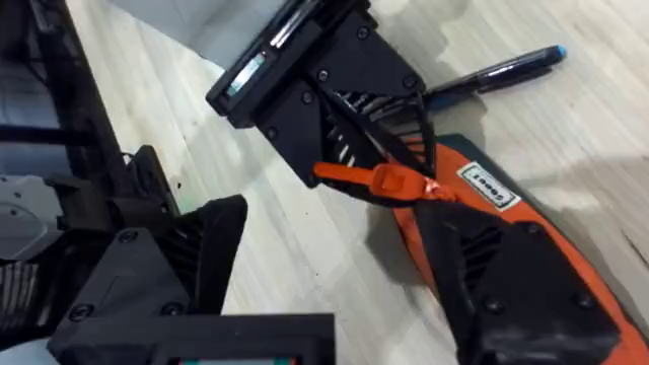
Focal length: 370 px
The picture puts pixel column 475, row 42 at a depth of 27.4 cm.
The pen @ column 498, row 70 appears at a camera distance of 25.8 cm.
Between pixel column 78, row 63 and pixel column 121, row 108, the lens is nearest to pixel column 121, row 108.
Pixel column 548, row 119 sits 25.0 cm from the camera.
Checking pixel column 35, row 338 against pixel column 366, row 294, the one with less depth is pixel column 366, row 294.
